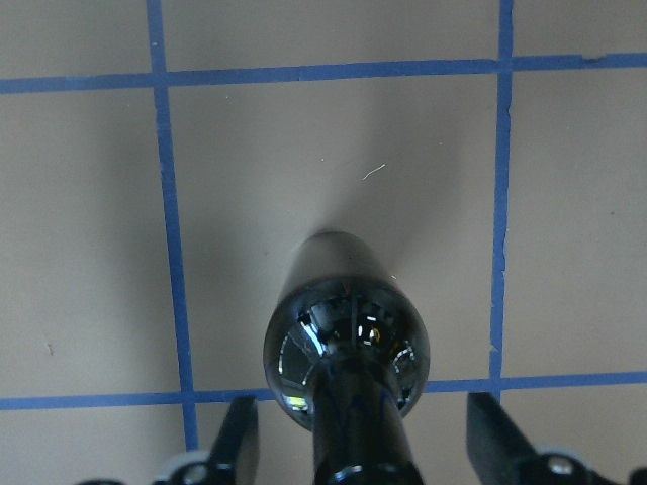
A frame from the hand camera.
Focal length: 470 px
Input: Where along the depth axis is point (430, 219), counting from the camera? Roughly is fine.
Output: approx. 35 centimetres
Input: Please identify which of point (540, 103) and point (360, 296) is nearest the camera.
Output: point (360, 296)
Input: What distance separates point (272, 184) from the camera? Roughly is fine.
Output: approx. 34 centimetres
